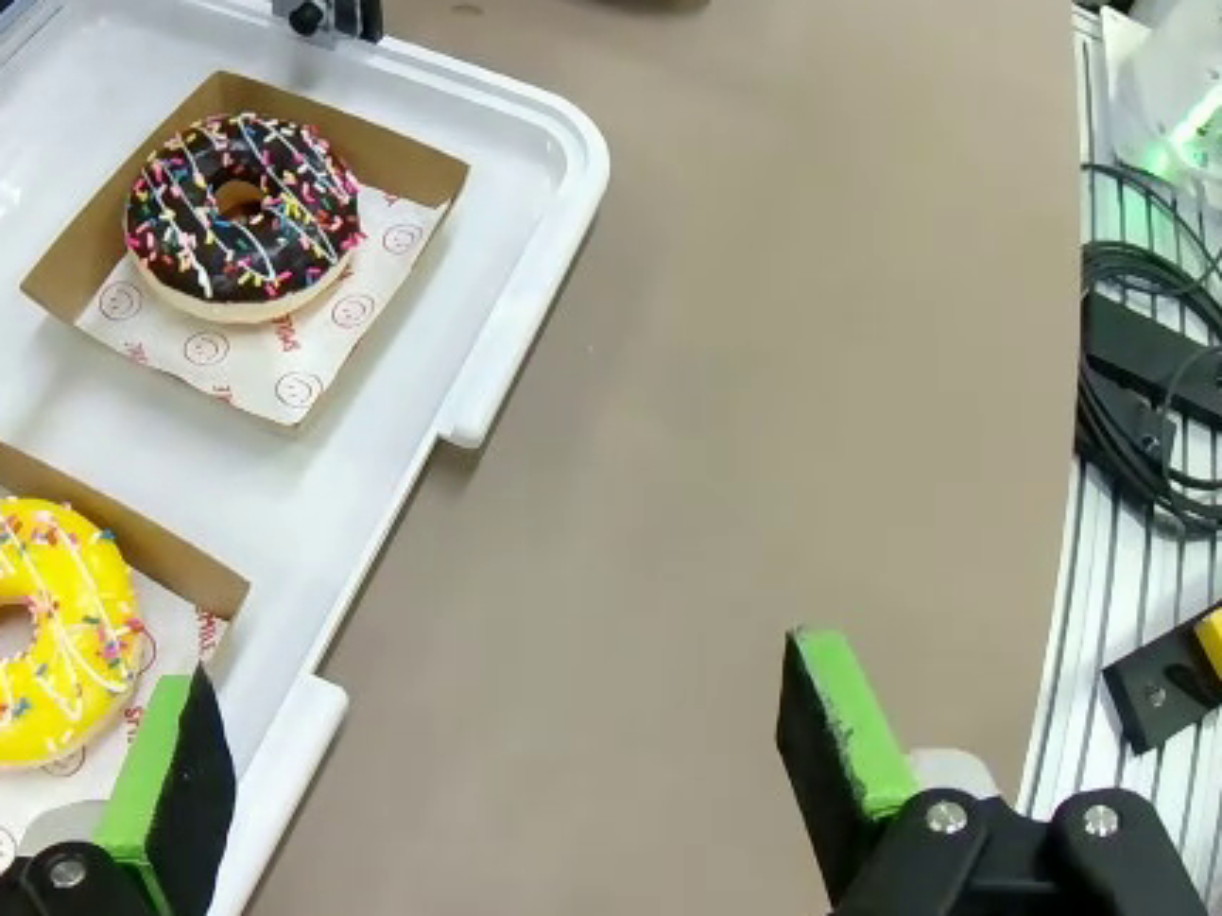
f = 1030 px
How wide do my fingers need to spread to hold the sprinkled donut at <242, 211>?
Approximately 0.090m

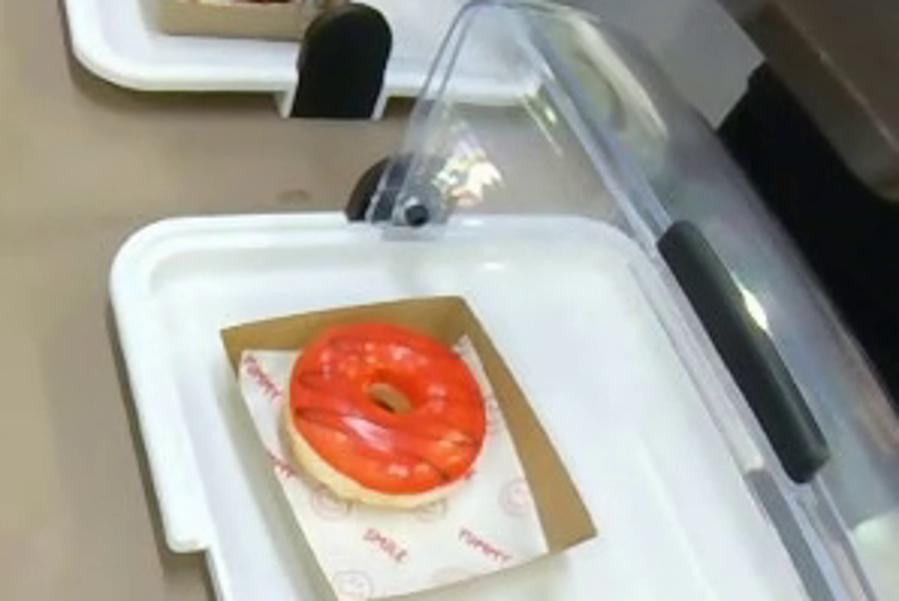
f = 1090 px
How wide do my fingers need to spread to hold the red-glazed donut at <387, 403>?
Approximately 0.090m

